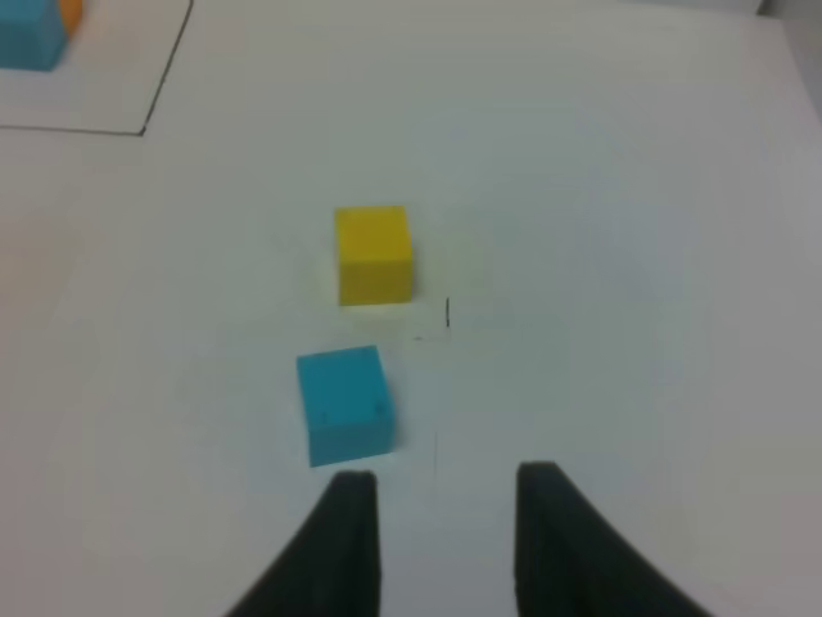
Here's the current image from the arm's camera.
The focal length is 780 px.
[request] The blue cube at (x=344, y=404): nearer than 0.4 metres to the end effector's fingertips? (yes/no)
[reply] Yes
